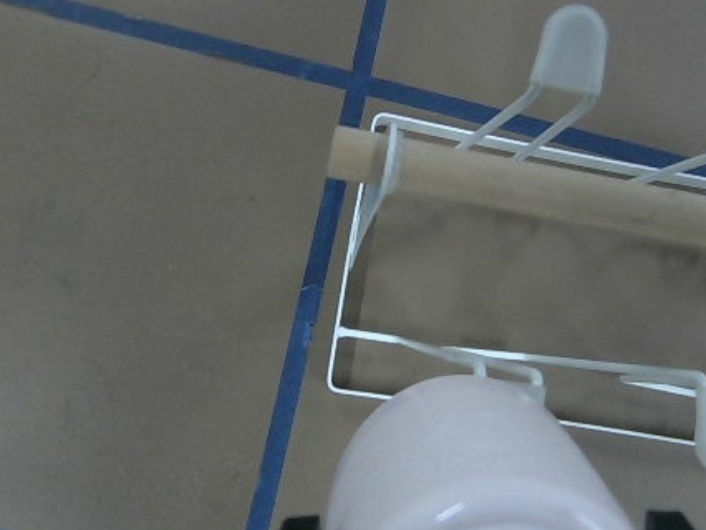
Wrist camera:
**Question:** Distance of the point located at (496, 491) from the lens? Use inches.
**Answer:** 4.9 inches

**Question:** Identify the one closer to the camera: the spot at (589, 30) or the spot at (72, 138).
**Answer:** The spot at (589, 30)

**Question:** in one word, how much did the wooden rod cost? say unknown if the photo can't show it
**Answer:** unknown

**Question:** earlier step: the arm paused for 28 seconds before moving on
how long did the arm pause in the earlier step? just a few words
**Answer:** 28 seconds

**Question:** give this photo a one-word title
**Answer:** rack

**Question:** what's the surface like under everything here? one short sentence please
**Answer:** it's a plain brownish surface with strips of blue tape across it.

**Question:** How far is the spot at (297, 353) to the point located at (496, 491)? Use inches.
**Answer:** 9.4 inches

